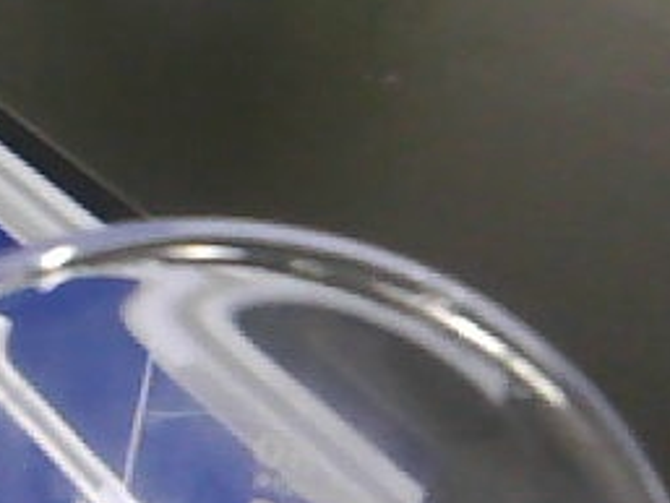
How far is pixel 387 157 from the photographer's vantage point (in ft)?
2.567

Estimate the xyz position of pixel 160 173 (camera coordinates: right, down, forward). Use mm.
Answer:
(-96, -43, 708)

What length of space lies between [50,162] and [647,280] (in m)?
0.334

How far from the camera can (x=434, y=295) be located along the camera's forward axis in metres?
0.110

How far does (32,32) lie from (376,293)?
0.740 m

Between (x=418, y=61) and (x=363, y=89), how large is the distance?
76 mm

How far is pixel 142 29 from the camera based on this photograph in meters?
0.849

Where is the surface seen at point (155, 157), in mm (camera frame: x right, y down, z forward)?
(-101, -53, 720)

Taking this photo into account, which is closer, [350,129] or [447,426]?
[447,426]

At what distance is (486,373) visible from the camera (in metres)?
0.107

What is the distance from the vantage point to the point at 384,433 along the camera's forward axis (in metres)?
0.112

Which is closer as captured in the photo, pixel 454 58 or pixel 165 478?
pixel 165 478

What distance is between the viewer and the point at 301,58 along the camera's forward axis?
2.847 feet

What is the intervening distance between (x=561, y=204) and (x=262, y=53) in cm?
22.4

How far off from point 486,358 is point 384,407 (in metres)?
0.010

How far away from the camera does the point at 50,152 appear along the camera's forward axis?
0.708 meters

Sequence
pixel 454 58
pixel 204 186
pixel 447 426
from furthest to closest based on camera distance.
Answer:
pixel 454 58
pixel 204 186
pixel 447 426

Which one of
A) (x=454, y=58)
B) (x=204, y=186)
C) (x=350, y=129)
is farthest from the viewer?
(x=454, y=58)

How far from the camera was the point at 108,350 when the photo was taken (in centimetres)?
11.1

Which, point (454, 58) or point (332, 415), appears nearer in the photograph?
point (332, 415)

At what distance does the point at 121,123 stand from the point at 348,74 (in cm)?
18.8

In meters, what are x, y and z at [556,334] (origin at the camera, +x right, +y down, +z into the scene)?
(0.110, 0.041, 0.667)

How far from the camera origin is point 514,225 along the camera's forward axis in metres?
0.747
